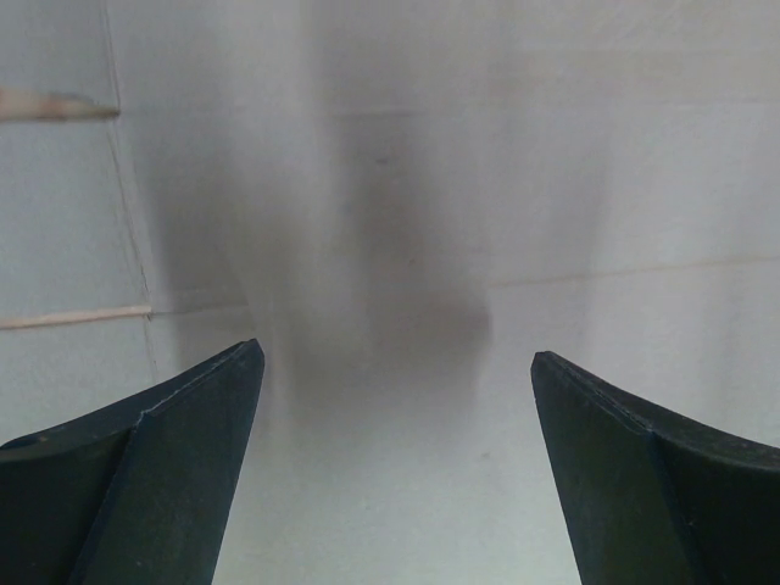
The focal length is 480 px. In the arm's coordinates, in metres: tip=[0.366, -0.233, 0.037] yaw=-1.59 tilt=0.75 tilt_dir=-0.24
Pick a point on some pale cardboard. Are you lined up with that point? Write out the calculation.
Pale cardboard: at (402, 183)
Spot straight below the gripper: (384, 340)
Error right in the picture ~ 0.005 m
Error up in the picture ~ 0.054 m
Picture right, in the arm's axes = (cos(yaw), sin(yaw)) = (cos(-1.59), sin(-1.59)) = (-0.019, -1.000)
Picture up, in the arm's axes = (-sin(yaw), cos(yaw)) = (1.000, -0.019)
Move = error right * picture right + error up * picture up = 0.005 * (-0.019, -1.000) + 0.054 * (1.000, -0.019) = (0.054, -0.006) m
New position = tip + move = (0.366, -0.233) + (0.054, -0.006) = (0.420, -0.239) m
Distance to move = sqrt(0.054**2 + (-0.006)**2) = 0.054 m
Lined up (within 0.02 m)? 0.054 >= 0.02, so no
